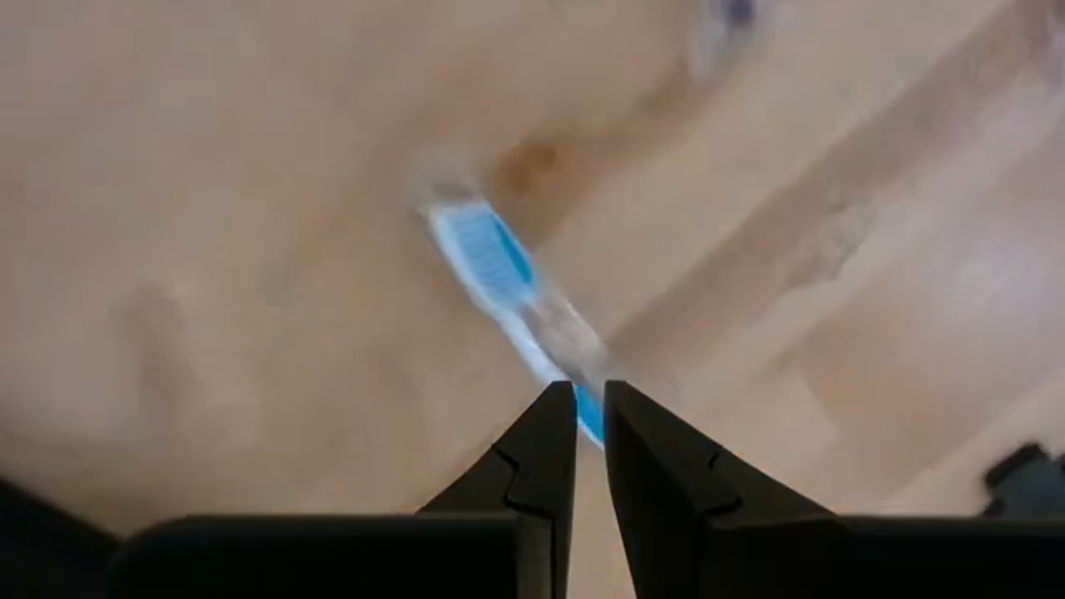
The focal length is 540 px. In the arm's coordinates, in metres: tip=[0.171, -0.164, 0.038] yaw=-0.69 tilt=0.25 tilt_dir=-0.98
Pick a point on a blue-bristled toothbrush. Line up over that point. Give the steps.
Blue-bristled toothbrush: pixel (559, 348)
Where the gripper would land: (534, 307)
Error right in the picture ≈ 0.007 m
Error up in the picture ≈ -0.013 m
Picture right, in the arm's axes = (cos(yaw), sin(yaw)) = (cos(-0.69), sin(-0.69)) = (0.771, -0.637)
Picture up, in the arm's axes = (-sin(yaw), cos(yaw)) = (0.637, 0.771)
Move = error right · picture right + error up · picture up = 0.007 · (0.771, -0.637) + (-0.013) · (0.637, 0.771) = (-0.003, -0.014) m
Target = tip + move = (0.171, -0.164) + (-0.003, -0.014) = (0.168, -0.178) m
Distance to move = √((-0.003)² + (-0.014)²) = 0.014 m
Lined up before the move (within 0.02 m)? 0.014 < 0.02, so yes
